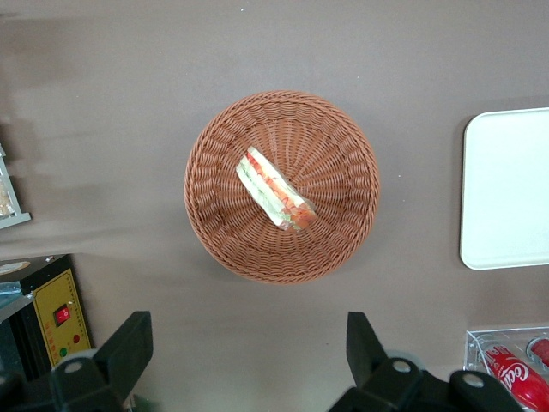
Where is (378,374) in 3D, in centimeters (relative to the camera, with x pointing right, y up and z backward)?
(3.1, -5.0, -10.1)

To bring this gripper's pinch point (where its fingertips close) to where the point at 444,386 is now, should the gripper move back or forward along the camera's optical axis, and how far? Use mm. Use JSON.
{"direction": "back", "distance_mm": 63}

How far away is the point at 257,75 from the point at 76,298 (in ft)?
1.575

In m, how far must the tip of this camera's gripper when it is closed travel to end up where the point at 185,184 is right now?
0.366

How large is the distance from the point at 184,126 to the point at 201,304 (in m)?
0.310

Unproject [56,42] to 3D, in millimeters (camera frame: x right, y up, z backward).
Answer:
(-337, 256, -505)

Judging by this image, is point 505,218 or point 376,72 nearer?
point 376,72

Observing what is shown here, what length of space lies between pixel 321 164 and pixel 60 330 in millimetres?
485

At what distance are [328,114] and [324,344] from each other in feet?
1.348

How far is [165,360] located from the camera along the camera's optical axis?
2.036ft

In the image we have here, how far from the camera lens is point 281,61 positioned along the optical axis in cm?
51.2

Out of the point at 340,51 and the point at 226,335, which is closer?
the point at 340,51

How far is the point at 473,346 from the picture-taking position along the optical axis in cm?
60.6

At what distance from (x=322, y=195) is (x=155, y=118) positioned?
295mm

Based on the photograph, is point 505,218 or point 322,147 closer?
point 322,147

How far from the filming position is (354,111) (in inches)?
20.80

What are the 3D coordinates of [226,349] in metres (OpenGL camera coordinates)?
(-0.095, -0.259, -0.617)

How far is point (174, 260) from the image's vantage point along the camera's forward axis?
0.579 metres

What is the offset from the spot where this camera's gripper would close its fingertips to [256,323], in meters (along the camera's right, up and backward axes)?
(-0.024, -0.153, -0.442)

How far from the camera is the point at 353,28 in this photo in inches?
19.80

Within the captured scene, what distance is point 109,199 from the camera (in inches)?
21.88

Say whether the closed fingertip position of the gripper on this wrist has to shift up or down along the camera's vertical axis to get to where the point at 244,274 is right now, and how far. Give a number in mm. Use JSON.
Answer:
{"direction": "down", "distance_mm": 48}

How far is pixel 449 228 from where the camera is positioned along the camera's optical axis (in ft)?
1.872

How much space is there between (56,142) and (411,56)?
581mm

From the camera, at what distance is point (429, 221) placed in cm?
56.8
